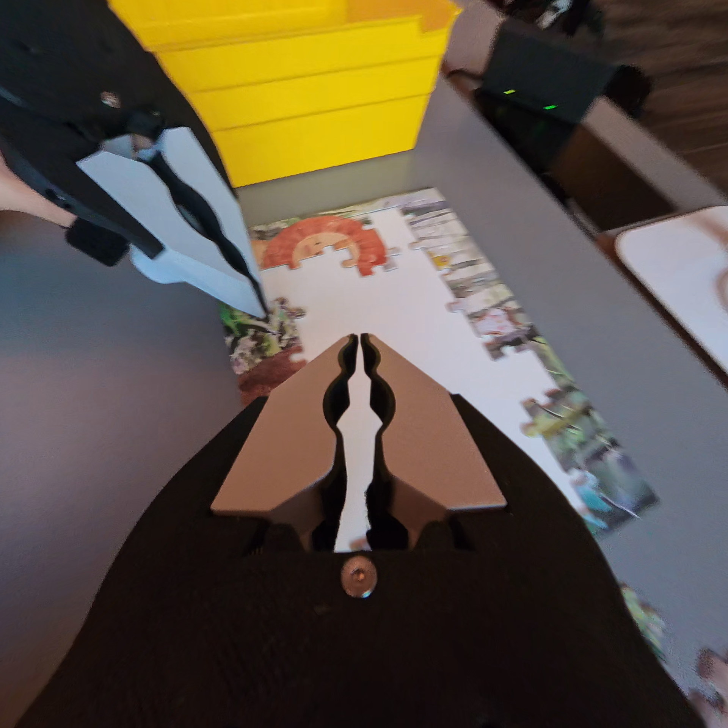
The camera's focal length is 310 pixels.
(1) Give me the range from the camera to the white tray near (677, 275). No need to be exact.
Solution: 258 millimetres
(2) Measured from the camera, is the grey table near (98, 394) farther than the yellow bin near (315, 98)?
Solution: no
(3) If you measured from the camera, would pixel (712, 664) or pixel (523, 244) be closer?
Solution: pixel (712, 664)
